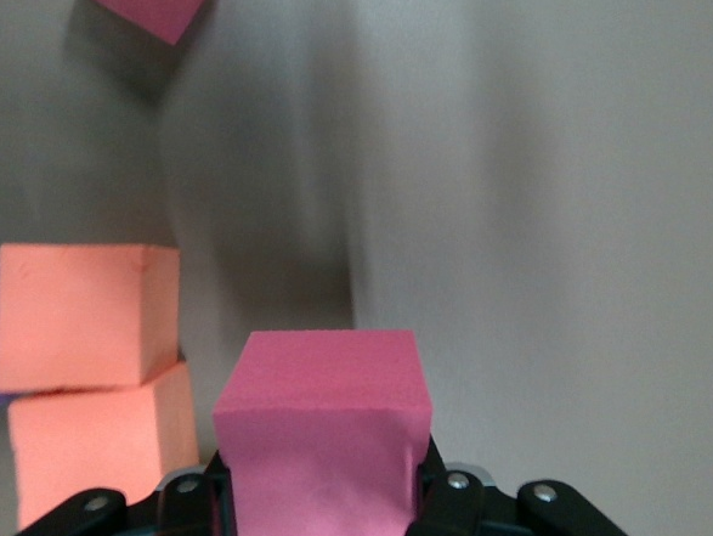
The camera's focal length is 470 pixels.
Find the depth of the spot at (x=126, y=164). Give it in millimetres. 260 mm
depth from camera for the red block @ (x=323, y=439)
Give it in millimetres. 123 mm
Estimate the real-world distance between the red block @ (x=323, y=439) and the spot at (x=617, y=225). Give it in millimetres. 243 mm
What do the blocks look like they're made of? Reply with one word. Foam
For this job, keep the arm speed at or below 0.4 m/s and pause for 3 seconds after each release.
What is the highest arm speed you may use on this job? The highest arm speed I may use is 0.4 m/s.
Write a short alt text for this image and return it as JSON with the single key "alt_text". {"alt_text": "A black robot gripper around a pink block, with two stacked orange blocks to the left on a grey surface"}
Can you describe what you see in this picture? My black gripper is around a pink block, with two orange blocks stacked to the left and part of another pink block at the top edge, all against a plain grey surface.
